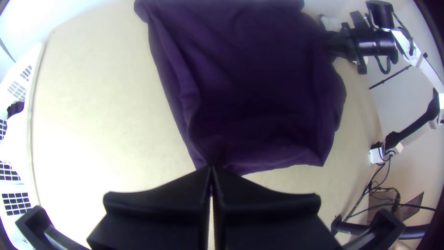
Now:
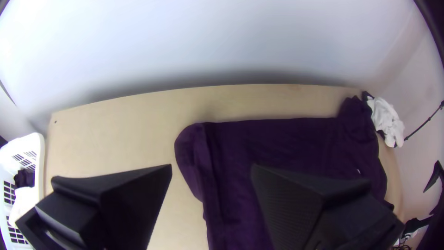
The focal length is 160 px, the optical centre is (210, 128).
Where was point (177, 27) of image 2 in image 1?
out of view
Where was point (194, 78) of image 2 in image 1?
out of view
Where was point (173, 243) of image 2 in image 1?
[127, 64]
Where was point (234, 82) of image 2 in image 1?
out of view
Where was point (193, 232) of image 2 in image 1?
[143, 55]
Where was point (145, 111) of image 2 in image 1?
[121, 6]
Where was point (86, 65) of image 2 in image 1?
out of view
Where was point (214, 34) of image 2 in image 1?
out of view
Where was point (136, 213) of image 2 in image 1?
on the gripper
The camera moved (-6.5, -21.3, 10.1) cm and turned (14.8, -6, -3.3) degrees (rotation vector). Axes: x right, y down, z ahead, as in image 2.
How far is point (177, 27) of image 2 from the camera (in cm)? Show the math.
In image 1: out of view, so can't triangulate
Depth ≈ 27.4 cm
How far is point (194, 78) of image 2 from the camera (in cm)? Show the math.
In image 1: out of view, so can't triangulate
Depth ≈ 41.4 cm
